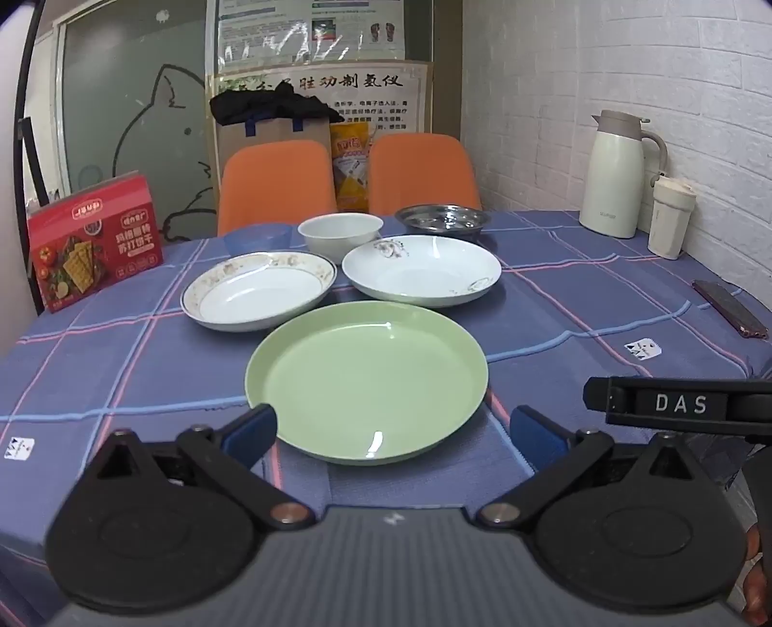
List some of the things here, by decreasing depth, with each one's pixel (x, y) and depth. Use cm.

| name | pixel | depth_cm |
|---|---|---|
| yellow snack bag | [350, 140] | 128.0 |
| orange chair | [406, 170] | 104.0 |
| black cloth | [227, 107] | 101.8 |
| orange chair | [291, 182] | 94.2 |
| white thermos jug | [615, 183] | 56.0 |
| metal bowl | [452, 221] | 54.3 |
| white bowl | [332, 237] | 50.3 |
| blue bowl | [270, 237] | 50.1 |
| white cup | [675, 200] | 46.1 |
| white plate | [426, 271] | 43.5 |
| white plate | [251, 292] | 38.8 |
| green plate | [364, 382] | 26.9 |

